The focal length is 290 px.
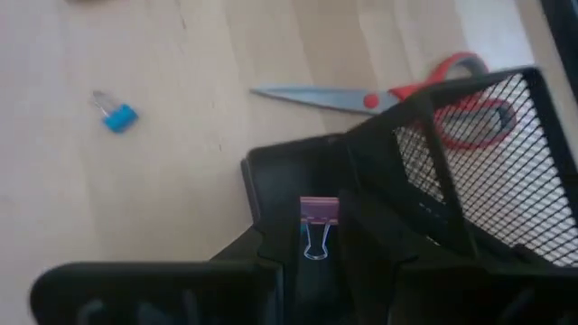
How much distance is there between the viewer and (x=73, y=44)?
0.538 ft

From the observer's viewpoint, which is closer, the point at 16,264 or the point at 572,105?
the point at 16,264

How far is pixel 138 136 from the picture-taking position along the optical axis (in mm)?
165

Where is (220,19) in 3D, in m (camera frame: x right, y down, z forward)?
(-0.043, -0.092, 0.188)

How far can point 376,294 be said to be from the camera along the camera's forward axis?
0.072 metres

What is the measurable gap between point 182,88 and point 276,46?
6.8 cm

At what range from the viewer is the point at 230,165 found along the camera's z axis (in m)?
0.176

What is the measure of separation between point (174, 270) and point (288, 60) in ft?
0.598

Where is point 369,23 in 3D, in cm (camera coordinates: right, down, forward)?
(6.2, -10.5, 22.1)

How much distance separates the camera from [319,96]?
196 mm

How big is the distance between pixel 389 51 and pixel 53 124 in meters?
0.223

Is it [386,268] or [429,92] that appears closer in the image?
[386,268]

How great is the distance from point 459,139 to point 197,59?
0.194 m

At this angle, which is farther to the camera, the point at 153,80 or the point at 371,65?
the point at 371,65

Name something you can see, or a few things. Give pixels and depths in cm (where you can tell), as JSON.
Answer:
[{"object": "black mesh organizer", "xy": [470, 171]}, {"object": "pink binder clip", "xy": [318, 217], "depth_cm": 10.0}, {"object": "scissors", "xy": [397, 90], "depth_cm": 20.8}]

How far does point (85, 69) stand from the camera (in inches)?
6.44

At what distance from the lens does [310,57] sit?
0.202 meters

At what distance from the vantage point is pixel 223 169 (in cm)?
17.5
